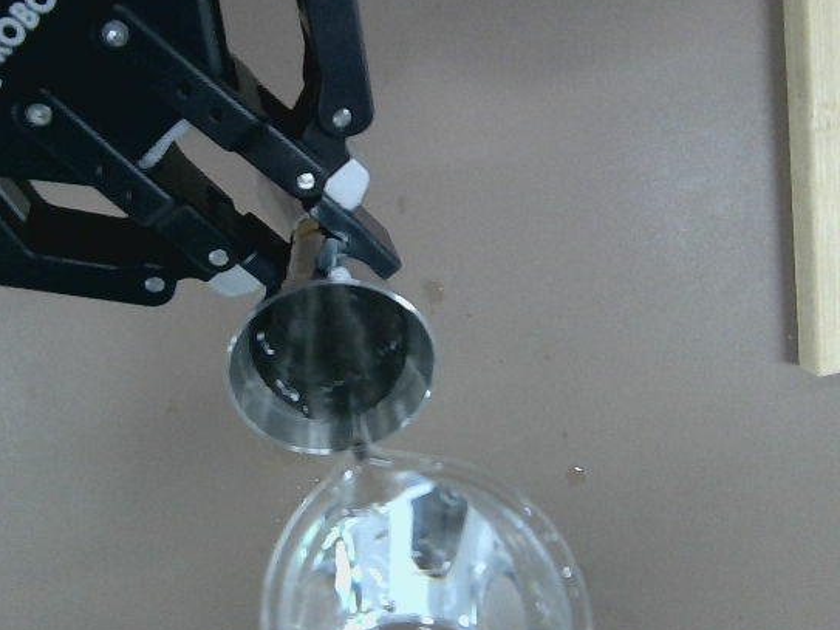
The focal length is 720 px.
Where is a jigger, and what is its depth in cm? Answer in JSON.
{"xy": [334, 366], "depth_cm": 17.3}
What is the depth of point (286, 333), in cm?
16.6
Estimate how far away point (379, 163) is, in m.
0.364
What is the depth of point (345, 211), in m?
0.190
